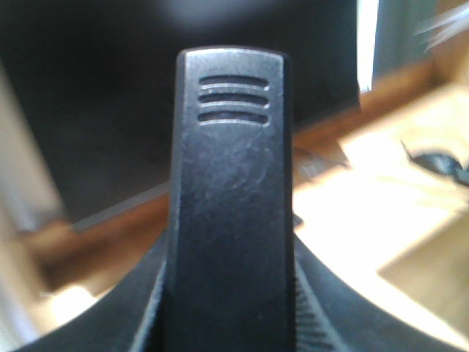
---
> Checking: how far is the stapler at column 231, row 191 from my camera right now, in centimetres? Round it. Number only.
9
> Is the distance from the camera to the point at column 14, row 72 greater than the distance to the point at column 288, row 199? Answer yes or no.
yes
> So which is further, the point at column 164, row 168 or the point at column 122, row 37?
point at column 164, row 168
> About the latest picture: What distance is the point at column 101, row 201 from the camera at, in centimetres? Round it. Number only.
48
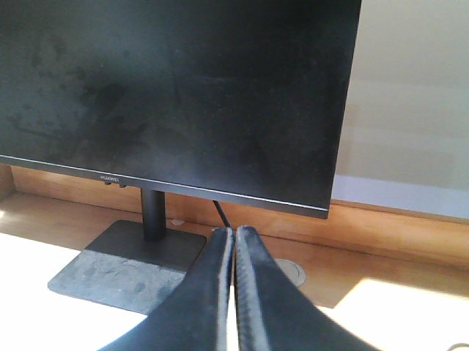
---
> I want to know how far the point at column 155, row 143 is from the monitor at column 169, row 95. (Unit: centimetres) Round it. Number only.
6
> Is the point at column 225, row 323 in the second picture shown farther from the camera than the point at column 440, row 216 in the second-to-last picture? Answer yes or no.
no
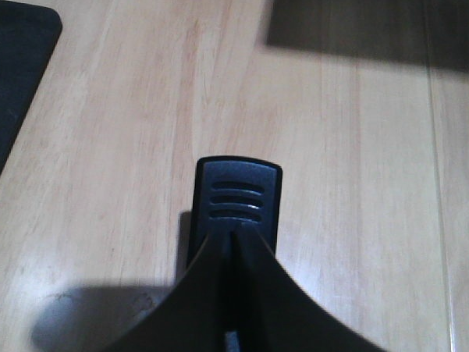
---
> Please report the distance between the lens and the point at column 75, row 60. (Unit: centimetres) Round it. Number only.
25
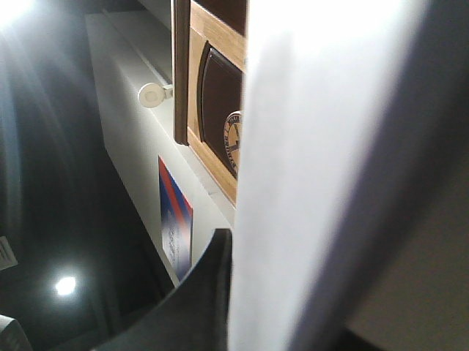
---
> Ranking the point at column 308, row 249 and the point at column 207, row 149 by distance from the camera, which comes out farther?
point at column 207, row 149
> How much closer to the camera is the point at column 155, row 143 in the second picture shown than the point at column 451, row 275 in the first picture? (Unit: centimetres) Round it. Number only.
9
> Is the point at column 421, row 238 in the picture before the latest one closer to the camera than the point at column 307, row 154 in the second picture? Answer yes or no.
yes
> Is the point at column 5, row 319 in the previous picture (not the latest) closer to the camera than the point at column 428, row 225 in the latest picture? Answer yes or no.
yes
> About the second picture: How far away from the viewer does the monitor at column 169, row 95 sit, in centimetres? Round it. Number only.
40
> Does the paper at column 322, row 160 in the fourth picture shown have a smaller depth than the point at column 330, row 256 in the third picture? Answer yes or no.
yes
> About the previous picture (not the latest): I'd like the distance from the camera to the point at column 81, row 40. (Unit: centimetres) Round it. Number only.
25
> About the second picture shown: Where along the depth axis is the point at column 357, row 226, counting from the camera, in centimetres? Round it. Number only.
60
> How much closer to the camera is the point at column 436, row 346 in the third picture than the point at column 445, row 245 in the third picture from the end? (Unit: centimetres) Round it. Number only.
37
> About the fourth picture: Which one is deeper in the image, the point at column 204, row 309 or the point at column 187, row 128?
point at column 187, row 128
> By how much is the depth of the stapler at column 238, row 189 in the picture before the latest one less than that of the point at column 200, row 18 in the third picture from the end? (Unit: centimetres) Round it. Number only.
24
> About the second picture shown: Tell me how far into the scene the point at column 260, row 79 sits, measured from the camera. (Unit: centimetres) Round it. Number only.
37
